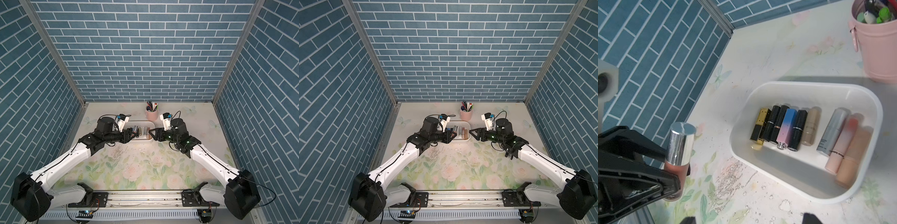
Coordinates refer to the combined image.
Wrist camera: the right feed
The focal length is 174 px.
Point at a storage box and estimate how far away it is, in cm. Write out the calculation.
Location: (810, 84)
Edges: (744, 105), (871, 158)
Apparent span = √((871 - 744)² + (158 - 105)²) = 138 px
True span ≈ 24.3 cm
Depth = focal length × true span / apparent span = 174 × 24.3 / 138 = 30.6 cm
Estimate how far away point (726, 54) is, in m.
0.691
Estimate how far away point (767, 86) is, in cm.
37.4
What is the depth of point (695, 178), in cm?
48.8
